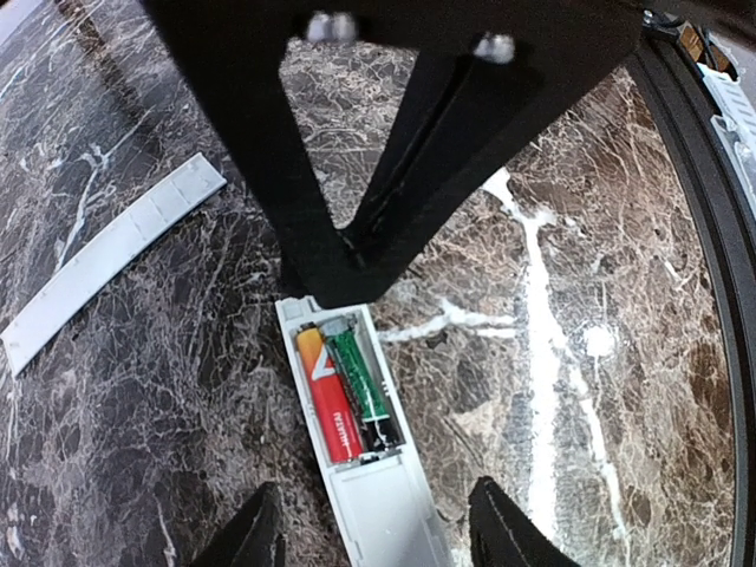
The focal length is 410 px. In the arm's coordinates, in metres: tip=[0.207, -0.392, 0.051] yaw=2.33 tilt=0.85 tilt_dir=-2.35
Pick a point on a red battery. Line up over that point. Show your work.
Red battery: at (328, 396)
Where the gripper would land: (379, 494)
Gap right in the image ~ -0.016 m
Gap up in the image ~ 0.030 m
Image right, in the arm's axes = (cos(yaw), sin(yaw)) = (cos(2.33), sin(2.33)) = (-0.688, 0.725)
Image up, in the arm's axes = (-sin(yaw), cos(yaw)) = (-0.725, -0.688)
Move = gap right * image right + gap up * image up = -0.016 * (-0.688, 0.725) + 0.030 * (-0.725, -0.688) = (-0.011, -0.032) m
Target = tip + move = (0.207, -0.392) + (-0.011, -0.032) = (0.196, -0.424) m
Length of the move = sqrt((-0.011)**2 + (-0.032)**2) = 0.034 m
Lined up to begin with (within 0.02 m)? 0.034 >= 0.02, so no
